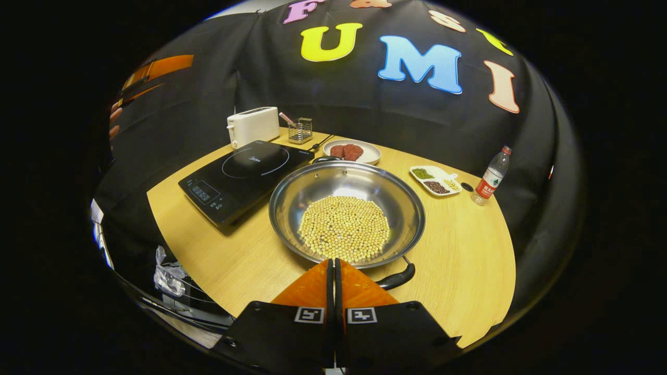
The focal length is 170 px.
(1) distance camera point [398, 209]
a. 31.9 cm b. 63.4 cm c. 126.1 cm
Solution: a.
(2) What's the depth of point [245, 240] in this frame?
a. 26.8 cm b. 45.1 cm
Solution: a.
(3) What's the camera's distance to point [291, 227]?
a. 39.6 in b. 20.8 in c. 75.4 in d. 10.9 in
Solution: d.
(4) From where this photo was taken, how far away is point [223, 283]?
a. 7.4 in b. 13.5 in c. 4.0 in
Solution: a.
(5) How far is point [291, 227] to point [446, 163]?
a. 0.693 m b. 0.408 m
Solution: a.
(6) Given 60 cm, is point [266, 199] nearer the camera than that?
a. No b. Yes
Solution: b.
